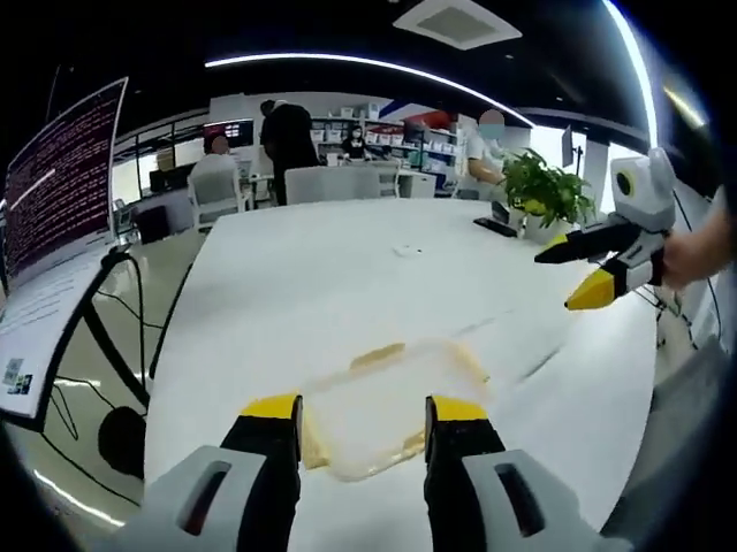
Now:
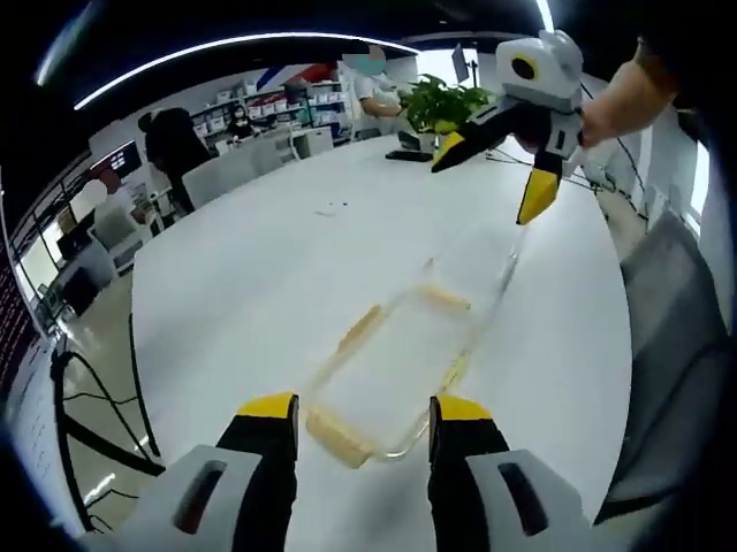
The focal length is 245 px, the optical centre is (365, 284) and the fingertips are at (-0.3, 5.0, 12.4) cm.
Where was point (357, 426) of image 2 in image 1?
[331, 435]
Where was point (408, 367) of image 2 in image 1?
[402, 407]
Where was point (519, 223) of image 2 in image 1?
[567, 306]
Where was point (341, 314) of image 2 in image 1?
[368, 340]
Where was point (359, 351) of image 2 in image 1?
[365, 377]
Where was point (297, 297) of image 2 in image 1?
[340, 311]
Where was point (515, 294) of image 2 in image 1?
[535, 385]
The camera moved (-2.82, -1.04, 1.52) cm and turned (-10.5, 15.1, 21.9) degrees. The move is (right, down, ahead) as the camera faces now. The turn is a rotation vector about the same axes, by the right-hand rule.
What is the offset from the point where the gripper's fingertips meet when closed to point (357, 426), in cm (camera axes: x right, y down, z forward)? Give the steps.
Match in image 1: (331, 435)
Lens distortion: too large to triangulate
Estimated depth ≈ 18.1 cm
Right of the camera ≈ -0.7 cm
Down from the camera ≈ 12.0 cm
From the fingertips = (right, down, depth) - fingertips = (-0.7, 12.0, 18.1) - (-0.3, 5.0, 12.4) = (-0.4, 7.0, 5.7) cm
Is that point where the fingertips would close? no
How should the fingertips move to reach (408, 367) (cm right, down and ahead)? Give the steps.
Match in image 1: (402, 407)
Lens distortion: too large to triangulate
Estimated depth ≈ 21.8 cm
Right of the camera ≈ 4.0 cm
Down from the camera ≈ 7.8 cm
From the fingertips = (right, down, depth) - fingertips = (4.0, 7.8, 21.8) - (-0.3, 5.0, 12.4) = (4.3, 2.8, 9.4) cm
Is that point where the fingertips would close? no
